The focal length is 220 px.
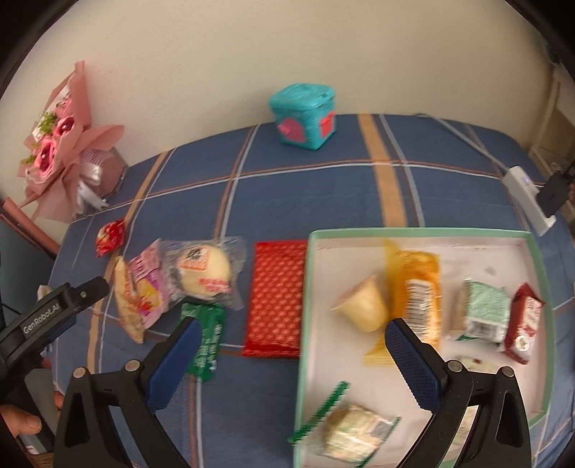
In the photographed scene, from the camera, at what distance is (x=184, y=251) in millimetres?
204

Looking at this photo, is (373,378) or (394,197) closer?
(373,378)

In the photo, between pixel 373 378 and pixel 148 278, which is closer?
pixel 373 378

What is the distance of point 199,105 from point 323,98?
0.253 metres

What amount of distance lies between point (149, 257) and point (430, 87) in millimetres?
533

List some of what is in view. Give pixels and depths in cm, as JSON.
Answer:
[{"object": "green-rimmed tray", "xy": [423, 232], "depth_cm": 18.7}]

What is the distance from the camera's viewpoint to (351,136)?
1.001 feet

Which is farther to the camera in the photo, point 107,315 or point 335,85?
point 335,85

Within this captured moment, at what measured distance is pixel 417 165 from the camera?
0.823ft

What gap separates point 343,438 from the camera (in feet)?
0.385

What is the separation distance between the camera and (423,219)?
0.218 meters

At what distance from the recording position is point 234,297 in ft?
0.661

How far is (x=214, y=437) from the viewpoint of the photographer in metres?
0.156

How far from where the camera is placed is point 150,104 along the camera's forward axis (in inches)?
12.14

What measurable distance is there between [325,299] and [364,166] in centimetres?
18.1

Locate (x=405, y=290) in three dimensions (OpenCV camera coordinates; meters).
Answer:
(0.084, 0.027, 0.146)

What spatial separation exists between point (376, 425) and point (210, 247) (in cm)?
21.9

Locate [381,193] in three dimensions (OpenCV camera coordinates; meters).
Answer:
(0.108, -0.071, 0.242)
